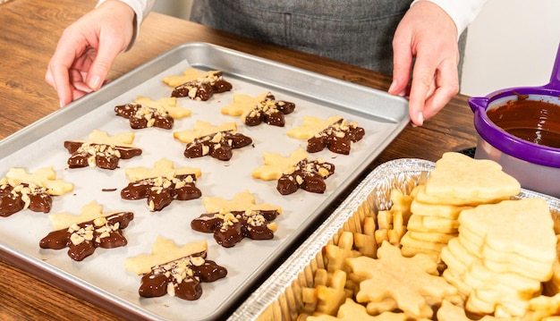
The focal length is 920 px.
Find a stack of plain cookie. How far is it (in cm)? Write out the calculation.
Pixel: (452, 200)
Edges: (402, 247), (496, 163)
Span in the image = √((496 - 402)² + (247 - 163)²) = 126 px
True span ≈ 9.3 cm
Depth = focal length · true span / span in the image = 920 · 9.3 / 126 = 67.9 cm
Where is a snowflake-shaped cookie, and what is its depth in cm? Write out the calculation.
Pixel: (174, 269)
Edges: (126, 268), (226, 269)
Span in the image = √((226 - 126)² + (269 - 268)²) = 100 px
True span ≈ 7.8 cm
Depth = focal length · true span / span in the image = 920 · 7.8 / 100 = 71.8 cm
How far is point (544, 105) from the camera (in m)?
0.78
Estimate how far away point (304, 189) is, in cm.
83.1
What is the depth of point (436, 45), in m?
0.89
